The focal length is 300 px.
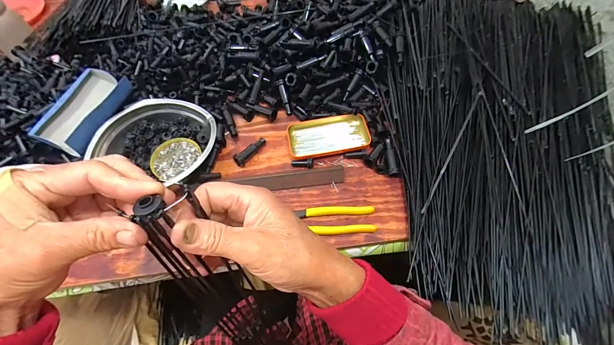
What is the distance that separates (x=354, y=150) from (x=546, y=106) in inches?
12.42

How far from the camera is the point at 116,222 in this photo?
7.67 inches

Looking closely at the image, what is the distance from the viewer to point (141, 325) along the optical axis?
1085 millimetres

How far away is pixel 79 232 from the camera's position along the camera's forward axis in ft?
0.617

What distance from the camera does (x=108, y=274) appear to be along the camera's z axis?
1.520 feet

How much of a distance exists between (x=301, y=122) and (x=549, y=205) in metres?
0.413

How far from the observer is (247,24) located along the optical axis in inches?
28.81

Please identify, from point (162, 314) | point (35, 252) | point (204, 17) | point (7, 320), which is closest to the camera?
point (35, 252)

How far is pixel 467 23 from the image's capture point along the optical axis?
0.595m

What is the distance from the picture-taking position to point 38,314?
0.753 ft

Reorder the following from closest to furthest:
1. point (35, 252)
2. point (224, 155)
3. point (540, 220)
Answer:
point (35, 252), point (540, 220), point (224, 155)

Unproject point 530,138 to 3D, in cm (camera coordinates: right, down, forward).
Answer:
(35.5, -5.4, 48.9)

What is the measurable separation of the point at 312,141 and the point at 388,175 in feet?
0.495

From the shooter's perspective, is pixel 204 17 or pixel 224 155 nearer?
pixel 224 155

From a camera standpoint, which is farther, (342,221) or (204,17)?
(204,17)

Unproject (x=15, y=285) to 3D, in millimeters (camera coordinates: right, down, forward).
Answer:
(-172, 67, 177)

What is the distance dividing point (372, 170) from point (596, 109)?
38.4 cm

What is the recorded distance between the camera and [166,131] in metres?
0.564

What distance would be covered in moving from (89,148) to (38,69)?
0.304m

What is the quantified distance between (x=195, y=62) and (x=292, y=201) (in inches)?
13.70

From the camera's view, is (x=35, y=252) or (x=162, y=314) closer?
(x=35, y=252)

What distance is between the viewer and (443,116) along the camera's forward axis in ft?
1.717

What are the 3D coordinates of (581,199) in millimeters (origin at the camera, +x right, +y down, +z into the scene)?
(420, 42, 472)
